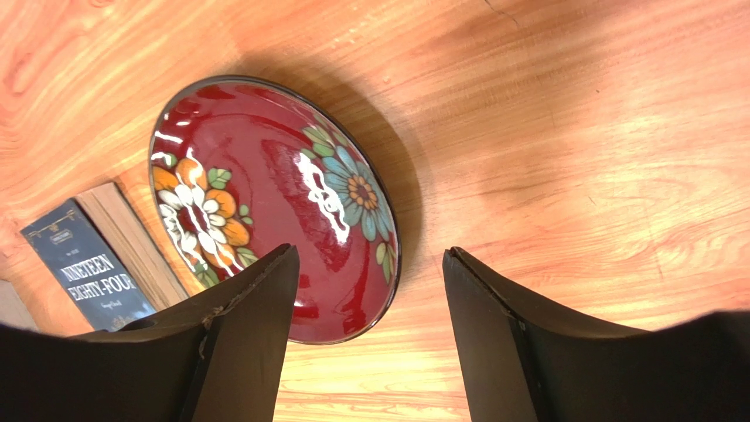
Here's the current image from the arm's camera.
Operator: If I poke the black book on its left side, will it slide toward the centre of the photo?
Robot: yes
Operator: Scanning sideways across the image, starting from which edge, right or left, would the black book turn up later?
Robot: right
